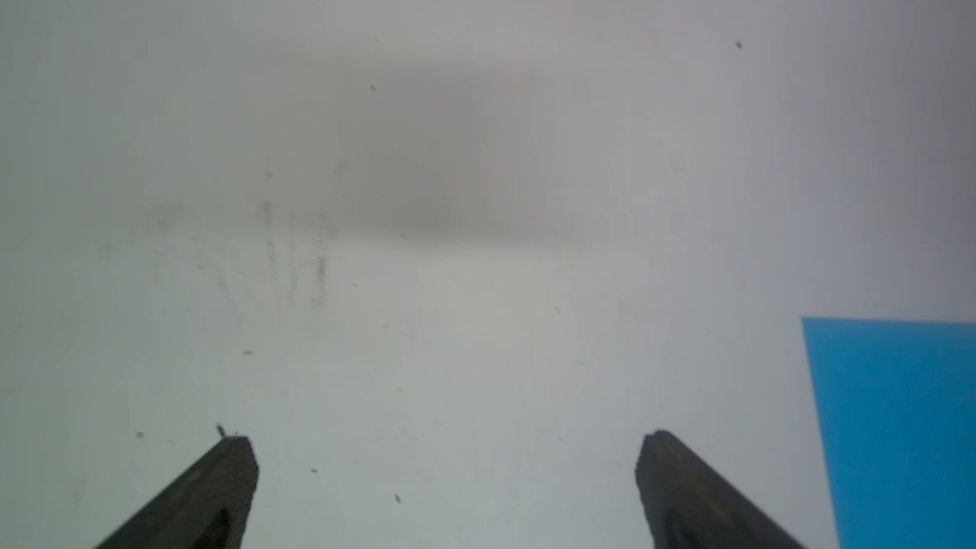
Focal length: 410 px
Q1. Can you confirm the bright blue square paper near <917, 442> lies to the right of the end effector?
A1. Yes.

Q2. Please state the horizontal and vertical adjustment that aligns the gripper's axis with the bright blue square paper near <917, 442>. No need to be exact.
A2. Go 26 centimeters right and 11 centimeters down.

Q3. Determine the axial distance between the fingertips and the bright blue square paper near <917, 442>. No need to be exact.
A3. 9 centimeters from the fingertips.

